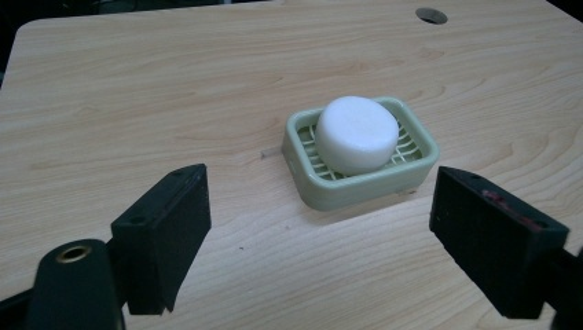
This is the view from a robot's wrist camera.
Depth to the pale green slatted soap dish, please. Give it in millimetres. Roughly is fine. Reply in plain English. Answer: The pale green slatted soap dish has a depth from the camera of 237 mm.
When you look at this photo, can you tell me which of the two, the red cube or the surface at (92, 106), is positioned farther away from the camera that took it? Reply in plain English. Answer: This photo doesn't show any red cube.
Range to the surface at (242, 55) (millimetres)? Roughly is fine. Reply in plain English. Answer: The estimated depth of the surface at (242, 55) from the camera is 355 mm.
